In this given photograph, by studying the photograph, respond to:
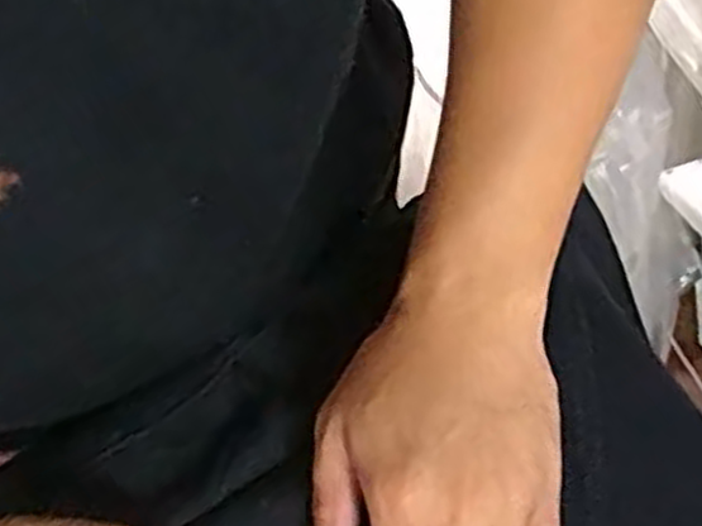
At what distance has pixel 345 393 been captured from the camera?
37.5 centimetres

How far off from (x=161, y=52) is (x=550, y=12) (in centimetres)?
13.7

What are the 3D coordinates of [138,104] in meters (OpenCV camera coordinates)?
(-0.058, -0.043, 0.279)

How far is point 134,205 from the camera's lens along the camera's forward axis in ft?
1.048

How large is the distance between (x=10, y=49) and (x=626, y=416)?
281 millimetres

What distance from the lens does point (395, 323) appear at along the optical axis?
1.231ft

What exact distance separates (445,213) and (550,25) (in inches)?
3.07

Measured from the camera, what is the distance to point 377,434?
1.162 ft

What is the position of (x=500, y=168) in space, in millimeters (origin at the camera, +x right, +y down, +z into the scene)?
(55, -33, 347)

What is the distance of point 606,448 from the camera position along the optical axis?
0.391m

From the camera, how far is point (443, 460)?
344 mm

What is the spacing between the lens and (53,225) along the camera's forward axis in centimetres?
30.5

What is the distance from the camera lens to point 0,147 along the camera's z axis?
0.861ft

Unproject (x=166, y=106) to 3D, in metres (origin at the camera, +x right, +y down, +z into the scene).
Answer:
(-0.052, -0.044, 0.287)

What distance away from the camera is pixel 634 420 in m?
0.399
